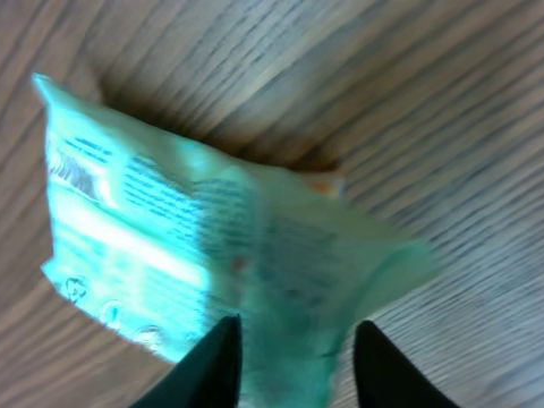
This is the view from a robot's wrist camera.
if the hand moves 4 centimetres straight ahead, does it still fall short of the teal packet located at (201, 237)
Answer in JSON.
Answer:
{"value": false}
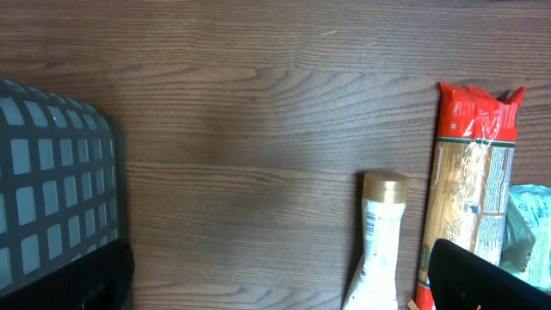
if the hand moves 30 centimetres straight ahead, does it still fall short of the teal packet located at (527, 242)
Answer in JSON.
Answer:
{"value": false}
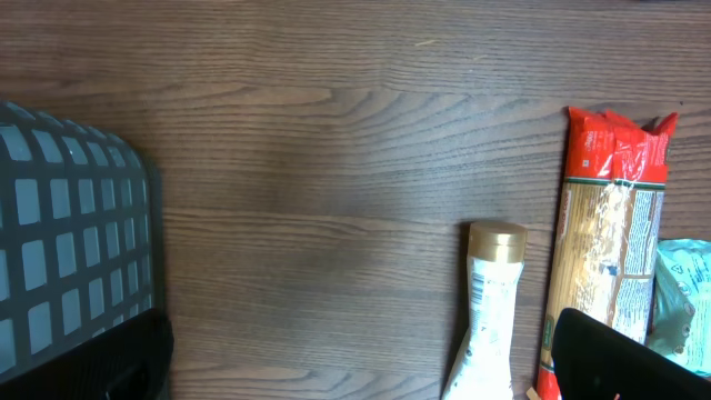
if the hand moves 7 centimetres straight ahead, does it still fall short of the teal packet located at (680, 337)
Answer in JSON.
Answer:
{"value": true}
